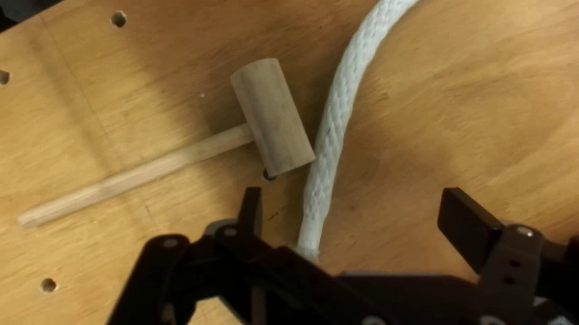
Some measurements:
The camera sees the point at [47, 253] at a depth of 213 mm.
From the point at [467, 68] to the point at [508, 117] it is 41 mm.
The distance of the point at [171, 76] from the point at [47, 253] is about 139 mm.
Along the camera's viewing axis, the point at [508, 117] is 214 mm out.
Between the point at [178, 39] and the point at [300, 155], the distance is 107 mm.
The depth at the point at [300, 155] is 187 mm.
The photo places the point at [178, 39] at a depth of 206 mm.
